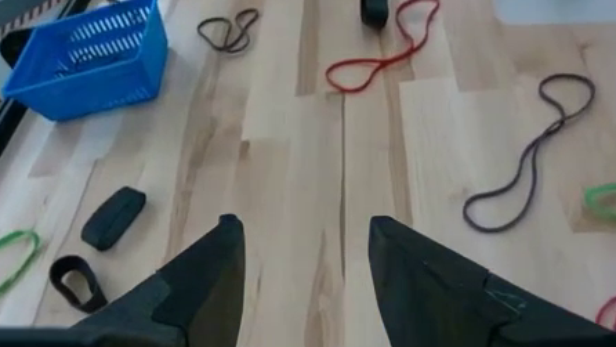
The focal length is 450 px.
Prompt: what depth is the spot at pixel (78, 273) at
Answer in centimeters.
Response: About 32.7 cm.

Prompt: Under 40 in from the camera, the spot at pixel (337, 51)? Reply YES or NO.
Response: YES.

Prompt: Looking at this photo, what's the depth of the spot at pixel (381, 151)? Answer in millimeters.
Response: About 335 mm.

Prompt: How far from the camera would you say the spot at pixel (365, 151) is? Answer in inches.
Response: About 13.3 in.

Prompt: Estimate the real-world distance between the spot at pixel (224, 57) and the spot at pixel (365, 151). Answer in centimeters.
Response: About 19.4 cm.

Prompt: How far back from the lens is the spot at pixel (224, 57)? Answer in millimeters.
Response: About 445 mm.

